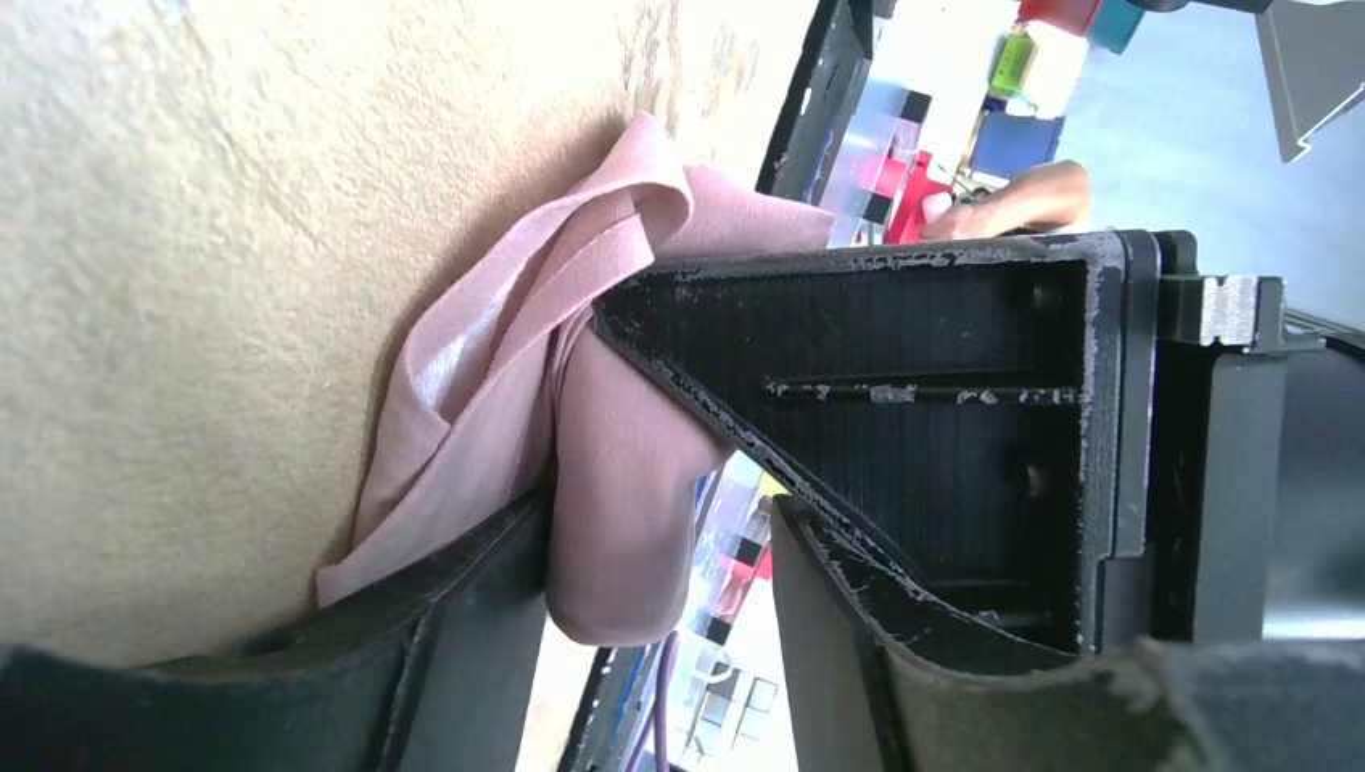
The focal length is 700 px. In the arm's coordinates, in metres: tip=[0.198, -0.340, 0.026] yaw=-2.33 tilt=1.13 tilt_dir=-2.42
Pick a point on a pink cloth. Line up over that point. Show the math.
Pink cloth: pixel (514, 390)
Where the gripper would land: (553, 458)
Offset right in the image ≈ -0.010 m
Offset up in the image ≈ 0.041 m
Image right, in the arm's axes = (cos(yaw), sin(yaw)) = (cos(-2.33), sin(-2.33)) = (-0.688, -0.725)
Image up, in the arm's axes = (-sin(yaw), cos(yaw)) = (0.725, -0.688)
Move = offset right * image right + offset up * image up = -0.010 * (-0.688, -0.725) + 0.041 * (0.725, -0.688) = (0.037, -0.021) m
New position = tip + move = (0.198, -0.340) + (0.037, -0.021) = (0.235, -0.361) m
Length of the move = sqrt(0.037^2 + (-0.021)^2) = 0.043 m
Already lined up (within 0.02 m)? 0.043 >= 0.02, so no
